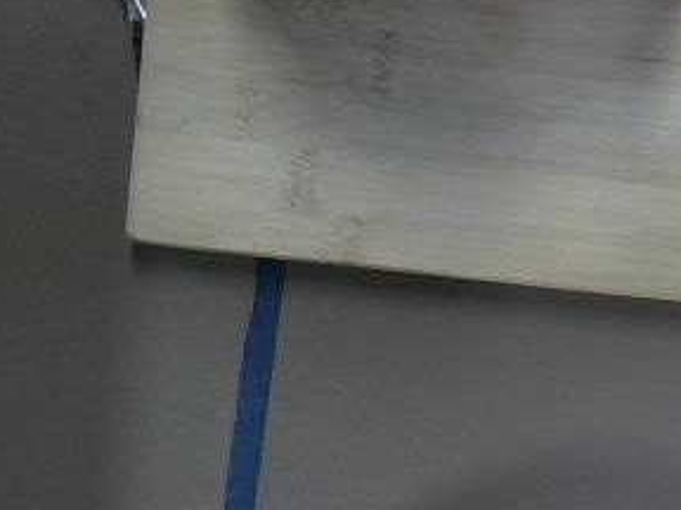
### Give me the direct distance from the spot at pixel [528, 395] to the spot at pixel [211, 494]. (in centimetres)
10.5

### i need the depth for the spot at pixel [528, 395]
(in centimetres)
34.7

### Tell me how far into the scene the spot at pixel [374, 345] sits, measured from the camera. (in centimetres)
34.5

### Estimate how far from the lens the spot at pixel [601, 312] is. (in centimetres)
34.4

### From this vantage point, how far off is the spot at pixel [211, 494]? (in centimetres)
35.0

### Depth to the spot at pixel [537, 72], please. (in centimetres)
32.6

